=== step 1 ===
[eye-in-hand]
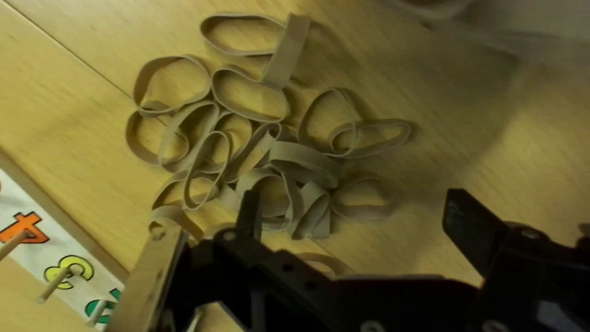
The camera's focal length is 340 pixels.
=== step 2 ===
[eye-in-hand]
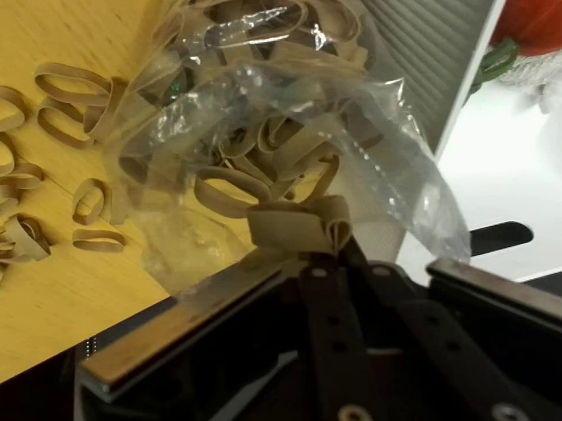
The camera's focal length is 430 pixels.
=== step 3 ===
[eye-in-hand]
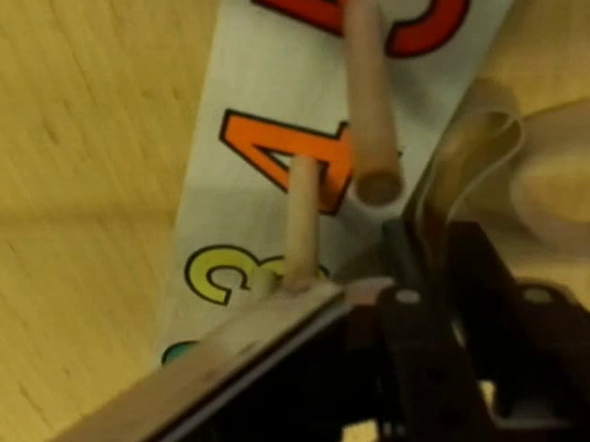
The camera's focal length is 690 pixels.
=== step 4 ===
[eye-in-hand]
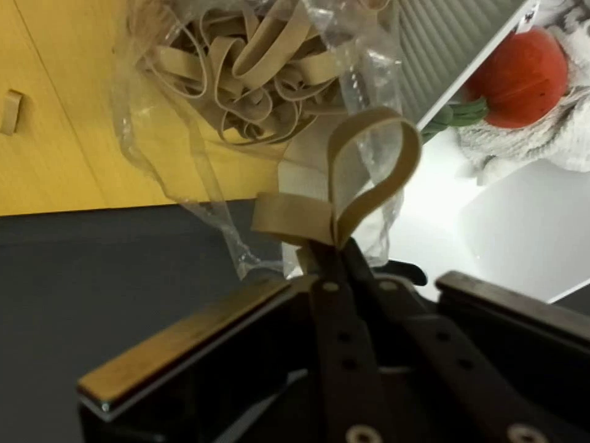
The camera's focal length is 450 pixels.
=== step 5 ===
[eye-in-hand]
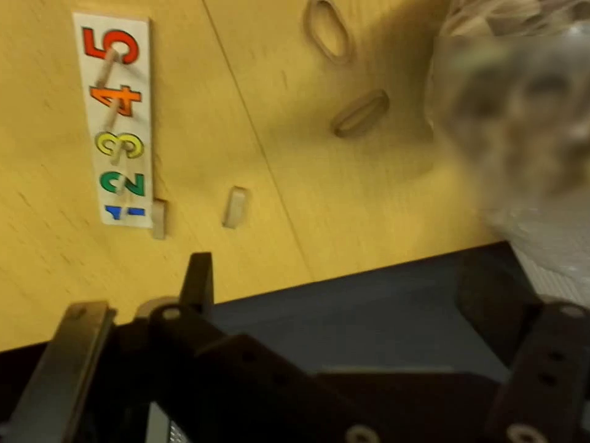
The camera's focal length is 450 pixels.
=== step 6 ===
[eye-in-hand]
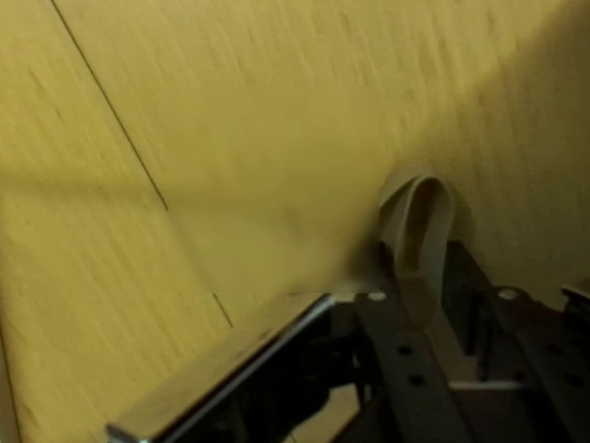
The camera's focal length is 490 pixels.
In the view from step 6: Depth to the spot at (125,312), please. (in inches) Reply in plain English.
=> The estimated depth of the spot at (125,312) from the camera is 7.6 inches.
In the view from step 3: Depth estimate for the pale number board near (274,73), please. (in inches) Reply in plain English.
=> The pale number board near (274,73) has a depth from the camera of 5.6 inches.
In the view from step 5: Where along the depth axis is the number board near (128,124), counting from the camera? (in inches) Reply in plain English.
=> The scene depth at the number board near (128,124) is 14.8 inches.
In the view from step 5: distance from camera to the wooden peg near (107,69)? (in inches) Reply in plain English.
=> The distance between the lens and the wooden peg near (107,69) is 13.3 inches.
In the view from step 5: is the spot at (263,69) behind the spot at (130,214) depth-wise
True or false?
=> false
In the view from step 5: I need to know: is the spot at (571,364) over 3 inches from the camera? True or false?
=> true
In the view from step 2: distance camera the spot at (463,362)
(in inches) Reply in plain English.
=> The camera sees the spot at (463,362) at a depth of 3.3 inches.
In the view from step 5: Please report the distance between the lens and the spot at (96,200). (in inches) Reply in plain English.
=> Looking through the camera, the spot at (96,200) is about 17.5 inches away.
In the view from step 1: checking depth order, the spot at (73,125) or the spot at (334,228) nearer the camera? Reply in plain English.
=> Between the spot at (334,228) and the spot at (73,125), the nearer to the camera turns out to be the spot at (73,125).
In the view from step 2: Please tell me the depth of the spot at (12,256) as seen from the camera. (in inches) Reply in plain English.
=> The scene depth at the spot at (12,256) is 15.9 inches.
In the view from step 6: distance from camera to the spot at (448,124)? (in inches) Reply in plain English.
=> The spot at (448,124) sits 6.4 inches from the camera.
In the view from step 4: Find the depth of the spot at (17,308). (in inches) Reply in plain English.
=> From the lens, the spot at (17,308) is about 20.1 inches away.
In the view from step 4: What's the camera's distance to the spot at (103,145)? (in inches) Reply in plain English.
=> The spot at (103,145) appears at a camera distance of 18.2 inches.
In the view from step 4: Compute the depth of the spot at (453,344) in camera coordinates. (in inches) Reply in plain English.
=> Along the camera's viewing axis, the spot at (453,344) is 3.8 inches out.
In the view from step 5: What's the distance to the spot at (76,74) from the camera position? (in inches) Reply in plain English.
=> Looking through the camera, the spot at (76,74) is about 13.8 inches away.
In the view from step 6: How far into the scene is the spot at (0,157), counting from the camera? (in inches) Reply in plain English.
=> The camera is separated from the spot at (0,157) by 6.8 inches.
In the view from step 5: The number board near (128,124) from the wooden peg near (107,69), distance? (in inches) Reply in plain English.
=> The direct distance between the number board near (128,124) and the wooden peg near (107,69) works out to 2.0 inches.
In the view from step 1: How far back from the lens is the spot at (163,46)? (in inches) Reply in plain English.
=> The spot at (163,46) is at a depth of 8.1 inches.
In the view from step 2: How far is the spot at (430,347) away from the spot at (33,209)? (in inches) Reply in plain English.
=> The spot at (430,347) and the spot at (33,209) sit about 15.6 inches from each other.
